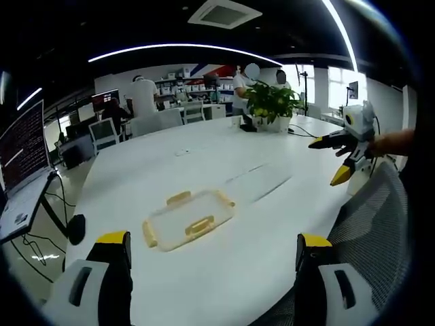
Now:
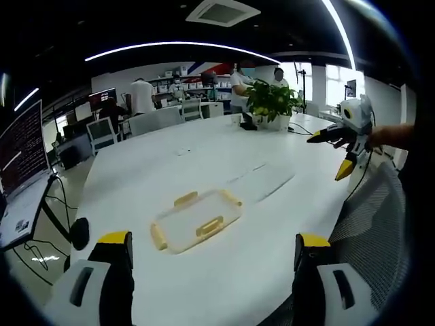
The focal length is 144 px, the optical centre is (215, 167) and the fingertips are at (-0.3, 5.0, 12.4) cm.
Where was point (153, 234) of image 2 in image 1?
[145, 232]
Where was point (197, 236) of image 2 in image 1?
[186, 235]
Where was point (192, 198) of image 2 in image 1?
[184, 198]
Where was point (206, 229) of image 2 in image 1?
[195, 228]
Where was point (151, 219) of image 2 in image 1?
[145, 216]
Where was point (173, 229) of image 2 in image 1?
[165, 227]
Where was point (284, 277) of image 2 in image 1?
[285, 278]
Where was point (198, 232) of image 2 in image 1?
[188, 231]
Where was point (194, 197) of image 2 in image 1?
[187, 196]
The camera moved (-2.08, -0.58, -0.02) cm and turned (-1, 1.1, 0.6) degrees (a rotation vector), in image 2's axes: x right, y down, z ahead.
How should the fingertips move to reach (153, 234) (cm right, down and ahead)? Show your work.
Match in image 1: (145, 232)
Lens distortion: too large to triangulate
Depth by eye: about 25.1 cm
Right of the camera: about -12.6 cm
Down from the camera: about 13.6 cm
Offset = (right, down, depth) - fingertips = (-12.6, 13.6, 25.1) - (-0.3, 5.0, 12.4) = (-12.3, 8.6, 12.7) cm
Between the fingers? no
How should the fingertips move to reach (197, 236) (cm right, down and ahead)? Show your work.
Match in image 1: (186, 235)
Lens distortion: small
Corrected for the turn = (186, 235) rotated by (1, -1.1, -0.6) degrees = (184, 233)
Shift in x = 184 - 197 = -13 px
Pixels from centre = 184 - 215 = -31 px
Depth = (focal length * move right - pixels from centre * move ahead) / shift = (144 * (-2.08) - (-31) * (-0.02)) / (-13) = (-299.52 - 0.62) / (-13) = -300.14 / (-13) = 23.1 cm
Right of the camera: about -3.1 cm
Down from the camera: about 12.0 cm
Offset = (right, down, depth) - fingertips = (-3.1, 12.0, 23.1) - (-0.3, 5.0, 12.4) = (-2.8, 7.0, 10.7) cm
Between the fingers? no
